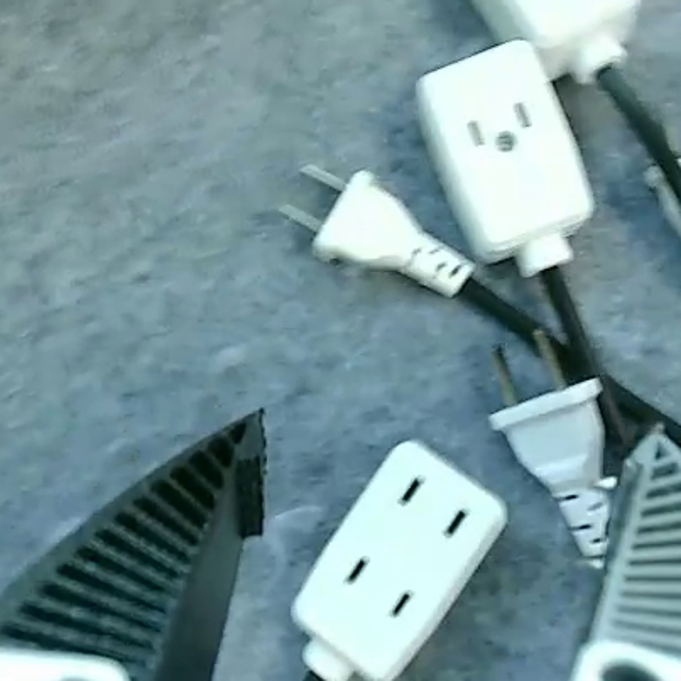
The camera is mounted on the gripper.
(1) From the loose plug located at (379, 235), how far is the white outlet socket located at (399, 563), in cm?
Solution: 8.2 cm.
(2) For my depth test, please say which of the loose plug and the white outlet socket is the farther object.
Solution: The loose plug.
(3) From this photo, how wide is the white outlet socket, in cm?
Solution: 2.9 cm.
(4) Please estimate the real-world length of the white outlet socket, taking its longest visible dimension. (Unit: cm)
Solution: 5.7 cm.
